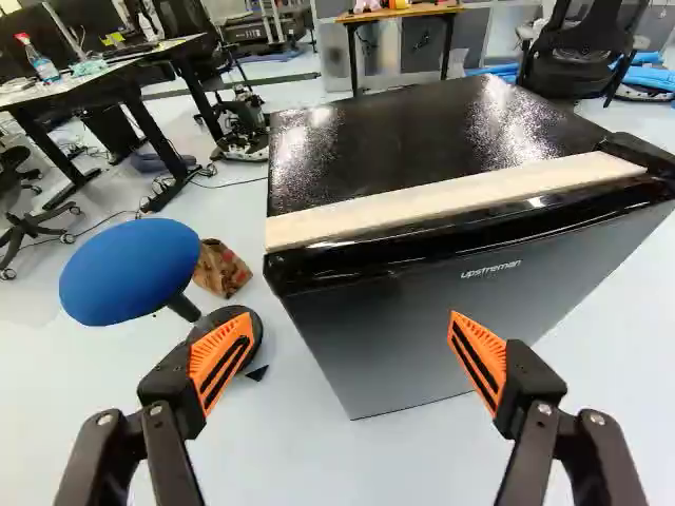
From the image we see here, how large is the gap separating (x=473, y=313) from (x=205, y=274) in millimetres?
1122

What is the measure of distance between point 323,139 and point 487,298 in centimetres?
32.1

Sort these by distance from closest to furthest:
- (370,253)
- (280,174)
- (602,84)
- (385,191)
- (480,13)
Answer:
(370,253)
(385,191)
(280,174)
(602,84)
(480,13)

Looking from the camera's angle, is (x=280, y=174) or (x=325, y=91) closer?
(x=280, y=174)

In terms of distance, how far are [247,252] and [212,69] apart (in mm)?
1761

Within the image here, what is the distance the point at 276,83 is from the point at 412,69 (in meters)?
2.00

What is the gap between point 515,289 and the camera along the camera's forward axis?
1.074 feet

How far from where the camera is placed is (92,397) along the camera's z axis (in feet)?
3.05

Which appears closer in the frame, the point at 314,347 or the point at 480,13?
the point at 314,347

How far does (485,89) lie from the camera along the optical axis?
1.443 feet

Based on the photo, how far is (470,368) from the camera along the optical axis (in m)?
0.15

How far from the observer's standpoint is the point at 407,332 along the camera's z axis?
14.23 inches

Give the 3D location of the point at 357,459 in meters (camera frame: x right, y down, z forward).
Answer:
(0.025, 0.578, 0.739)

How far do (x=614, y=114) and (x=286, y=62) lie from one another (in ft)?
14.57

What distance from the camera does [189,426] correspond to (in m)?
0.11

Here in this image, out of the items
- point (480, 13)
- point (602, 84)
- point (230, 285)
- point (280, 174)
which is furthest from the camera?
point (480, 13)

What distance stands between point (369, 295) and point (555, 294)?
11.84 inches

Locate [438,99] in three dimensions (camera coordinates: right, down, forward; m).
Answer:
(0.153, -0.282, 0.426)

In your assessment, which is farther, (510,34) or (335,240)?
(510,34)

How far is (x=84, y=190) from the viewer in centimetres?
207.2

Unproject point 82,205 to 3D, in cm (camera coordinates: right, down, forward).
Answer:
(-208.8, -46.7, 191.3)

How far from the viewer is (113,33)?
1.31 m

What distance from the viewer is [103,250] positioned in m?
0.54
